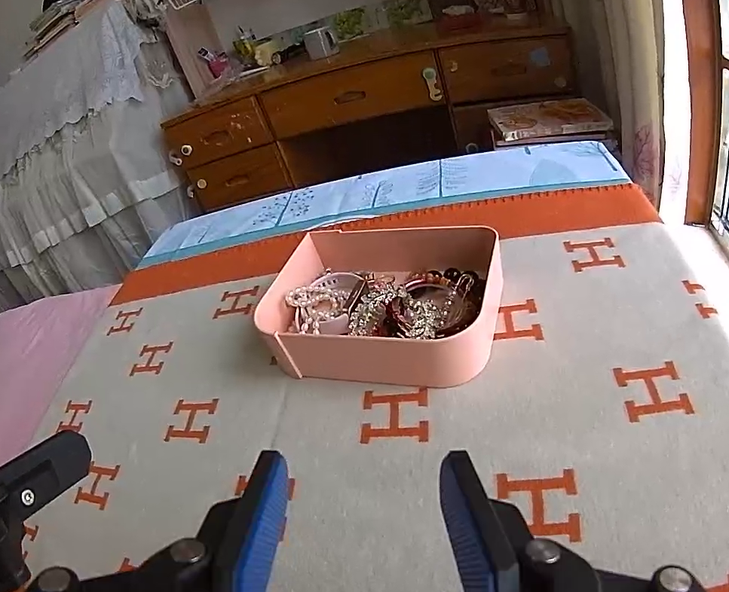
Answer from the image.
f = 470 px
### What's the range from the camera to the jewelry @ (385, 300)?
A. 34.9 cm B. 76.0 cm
A

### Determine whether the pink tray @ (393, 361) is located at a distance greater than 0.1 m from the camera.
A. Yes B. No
A

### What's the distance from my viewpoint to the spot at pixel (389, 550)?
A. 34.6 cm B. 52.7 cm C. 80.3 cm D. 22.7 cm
D

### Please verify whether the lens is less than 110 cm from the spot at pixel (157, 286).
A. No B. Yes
B

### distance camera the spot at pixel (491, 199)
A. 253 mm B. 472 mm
B

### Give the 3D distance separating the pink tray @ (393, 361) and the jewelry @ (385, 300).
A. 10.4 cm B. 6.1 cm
B

